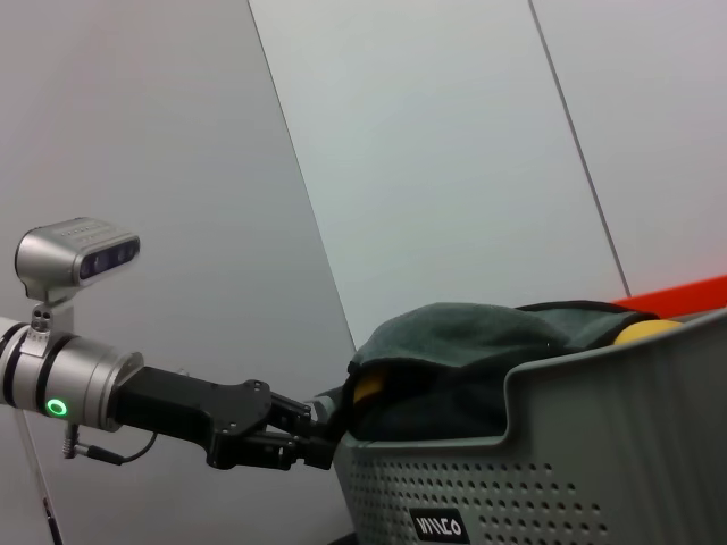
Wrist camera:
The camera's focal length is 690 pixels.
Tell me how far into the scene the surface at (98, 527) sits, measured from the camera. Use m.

0.736 m

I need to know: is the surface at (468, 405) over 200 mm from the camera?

yes

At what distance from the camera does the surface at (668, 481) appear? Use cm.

30.9 cm

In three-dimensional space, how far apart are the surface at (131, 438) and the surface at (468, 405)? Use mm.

482 mm

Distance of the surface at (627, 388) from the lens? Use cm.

31.4 cm

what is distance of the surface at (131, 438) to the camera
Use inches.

29.6 in

